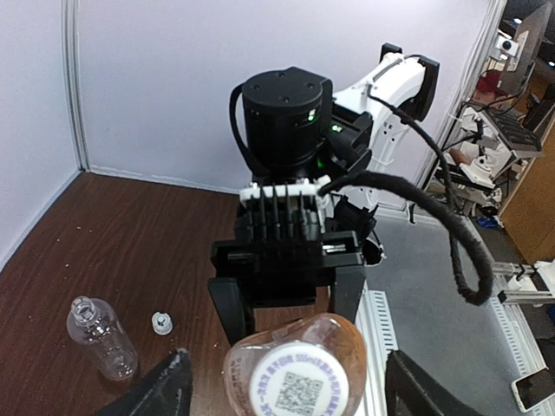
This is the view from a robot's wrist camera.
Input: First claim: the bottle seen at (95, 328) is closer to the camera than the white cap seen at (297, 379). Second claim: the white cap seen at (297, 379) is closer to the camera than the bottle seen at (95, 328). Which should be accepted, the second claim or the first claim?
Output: the second claim
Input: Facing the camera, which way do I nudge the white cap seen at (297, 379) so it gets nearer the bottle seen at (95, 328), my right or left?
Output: right
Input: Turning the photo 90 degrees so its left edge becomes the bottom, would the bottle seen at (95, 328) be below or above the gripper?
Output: below
